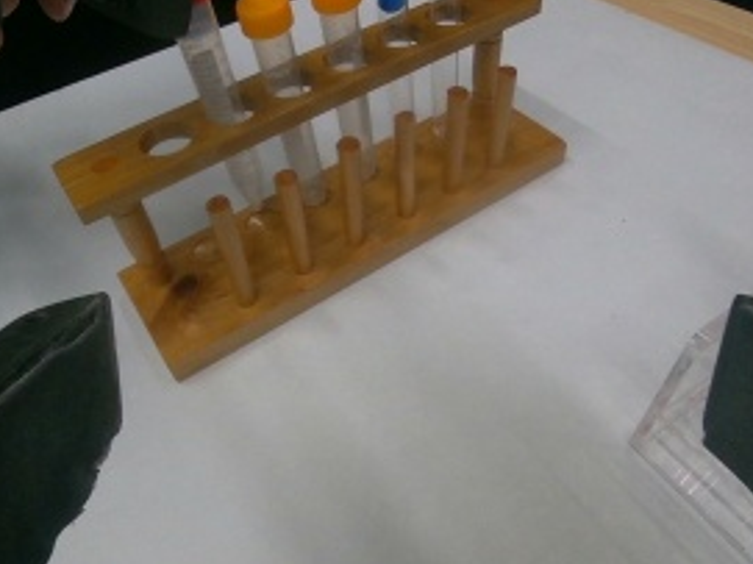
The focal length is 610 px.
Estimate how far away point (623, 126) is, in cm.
36.0
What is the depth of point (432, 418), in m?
0.25
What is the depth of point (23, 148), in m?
0.40
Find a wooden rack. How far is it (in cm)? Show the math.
Location: (218, 287)
Opposite edges: (130, 265), (515, 72)
Size in the image = sqrt((515 - 130)^2 + (265 - 72)^2) = 431 px
Actual size ≈ 19.9 cm
Depth = focal length * actual size / size in the image = 610 * 19.9 / 431 = 28.2 cm
